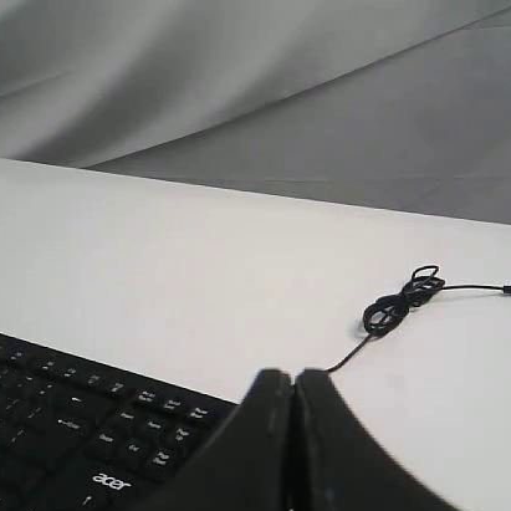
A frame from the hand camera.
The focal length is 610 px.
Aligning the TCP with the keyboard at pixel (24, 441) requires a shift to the left.
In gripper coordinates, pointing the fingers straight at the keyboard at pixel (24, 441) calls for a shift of 14.6 cm to the left and 13.7 cm down.
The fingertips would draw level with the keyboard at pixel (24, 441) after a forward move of 19.5 cm.
